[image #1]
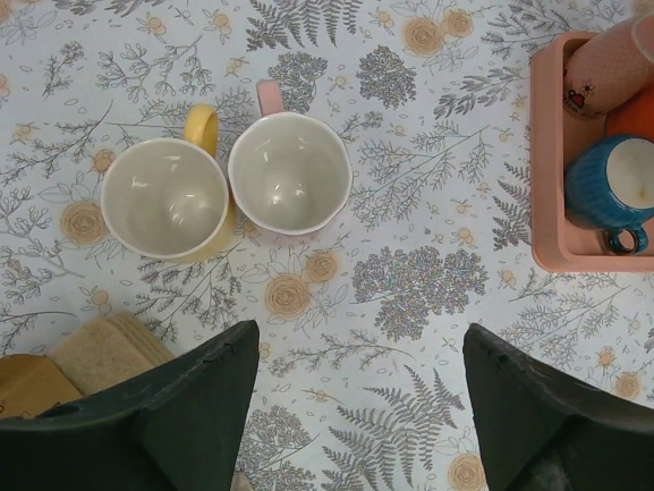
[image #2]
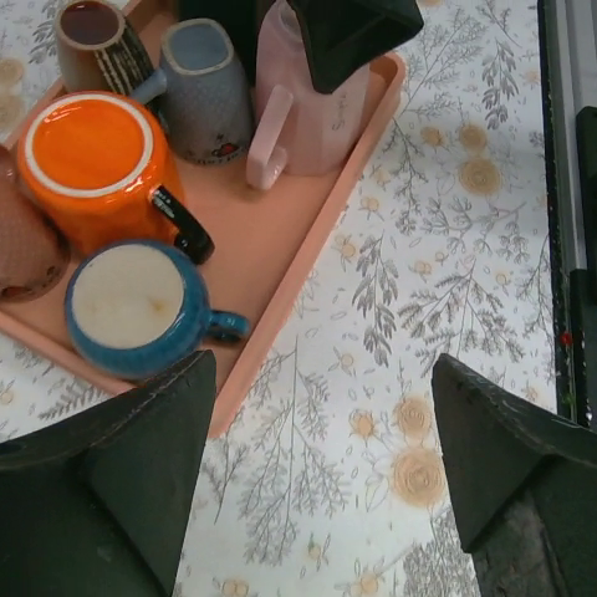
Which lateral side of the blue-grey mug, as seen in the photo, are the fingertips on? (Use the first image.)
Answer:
left
